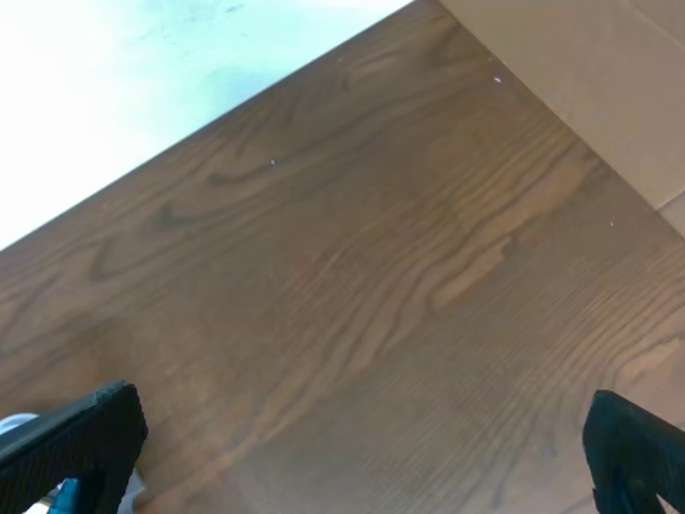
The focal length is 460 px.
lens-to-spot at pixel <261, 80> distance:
593mm.
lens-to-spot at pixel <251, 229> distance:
539mm.
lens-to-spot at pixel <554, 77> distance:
576mm.
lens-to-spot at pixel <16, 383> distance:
498mm.
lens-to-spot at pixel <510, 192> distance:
535mm.
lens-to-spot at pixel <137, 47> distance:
519mm.
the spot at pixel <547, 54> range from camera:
587mm.
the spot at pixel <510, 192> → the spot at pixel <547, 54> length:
205mm.
